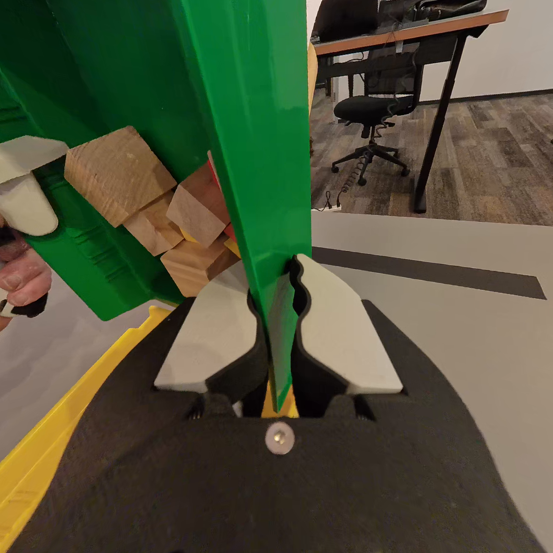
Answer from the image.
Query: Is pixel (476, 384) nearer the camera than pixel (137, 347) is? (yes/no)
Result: No
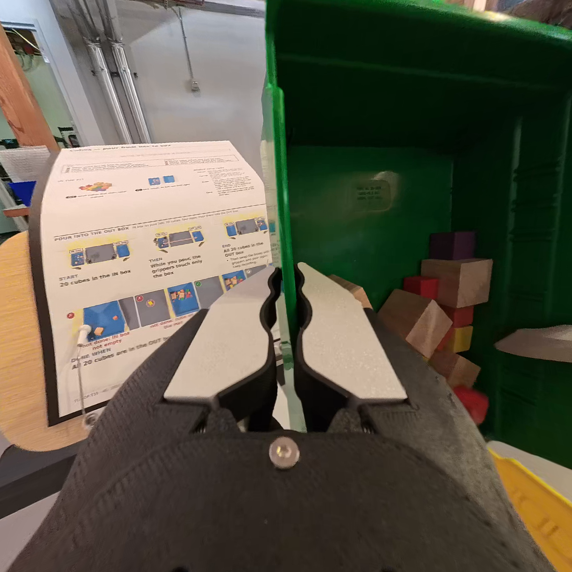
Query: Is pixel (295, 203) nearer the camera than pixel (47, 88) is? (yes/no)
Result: Yes
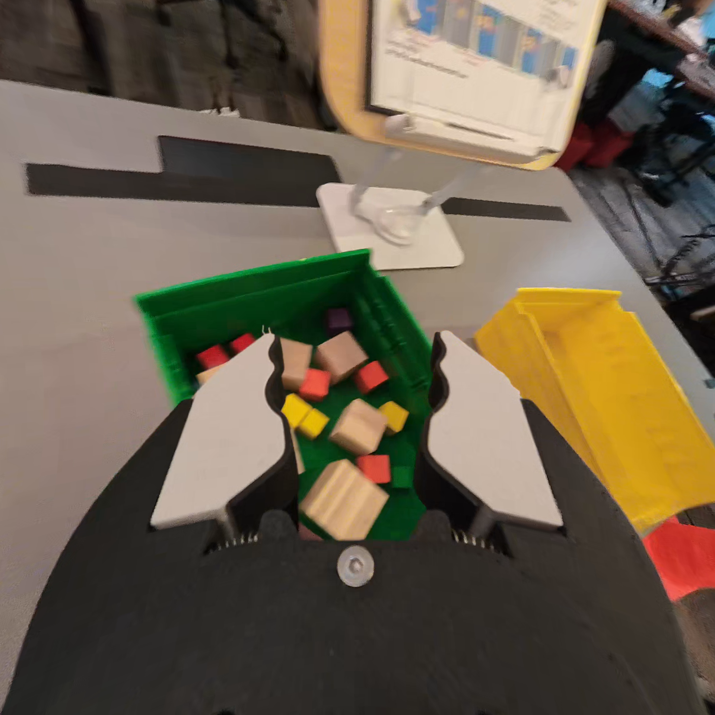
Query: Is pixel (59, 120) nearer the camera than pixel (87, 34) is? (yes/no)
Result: Yes
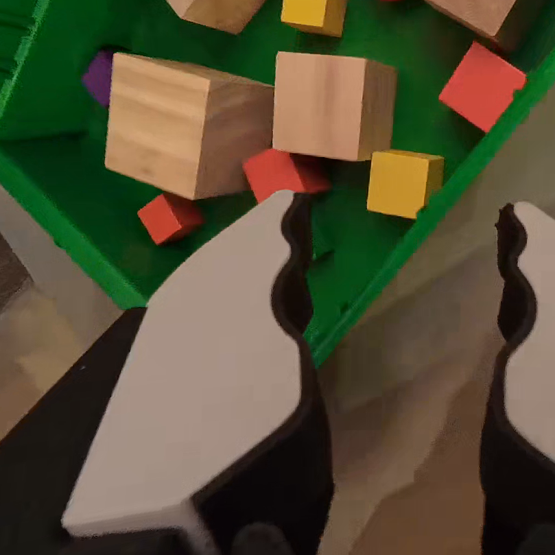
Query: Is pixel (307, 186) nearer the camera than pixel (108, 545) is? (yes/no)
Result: No
